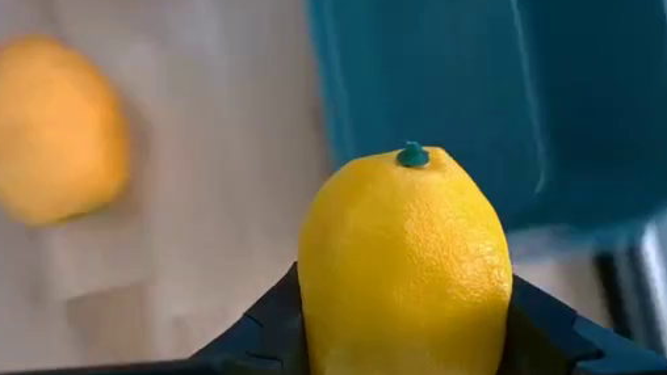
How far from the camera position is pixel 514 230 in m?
0.188

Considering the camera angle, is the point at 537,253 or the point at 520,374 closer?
the point at 520,374

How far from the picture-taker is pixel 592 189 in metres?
0.190

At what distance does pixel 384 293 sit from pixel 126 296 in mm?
174

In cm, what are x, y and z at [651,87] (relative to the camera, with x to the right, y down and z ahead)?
(13.1, -4.2, 16.6)

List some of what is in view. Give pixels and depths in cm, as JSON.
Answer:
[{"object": "yellow lemon", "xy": [403, 273], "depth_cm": 7.1}]

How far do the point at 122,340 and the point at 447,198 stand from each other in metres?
0.189

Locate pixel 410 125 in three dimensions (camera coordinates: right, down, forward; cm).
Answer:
(4.1, -3.3, 22.6)

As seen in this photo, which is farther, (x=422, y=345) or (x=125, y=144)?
(x=125, y=144)

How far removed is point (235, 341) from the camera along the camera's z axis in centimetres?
6.5

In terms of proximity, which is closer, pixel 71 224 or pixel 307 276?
pixel 307 276

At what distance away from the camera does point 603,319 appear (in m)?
0.229

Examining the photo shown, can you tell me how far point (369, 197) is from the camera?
0.245 ft

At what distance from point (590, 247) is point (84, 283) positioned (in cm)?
21.7

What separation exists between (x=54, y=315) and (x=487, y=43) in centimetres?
25.6

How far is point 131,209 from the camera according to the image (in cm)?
21.0

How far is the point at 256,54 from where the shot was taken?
8.77 inches

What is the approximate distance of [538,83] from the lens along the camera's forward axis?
0.228 meters
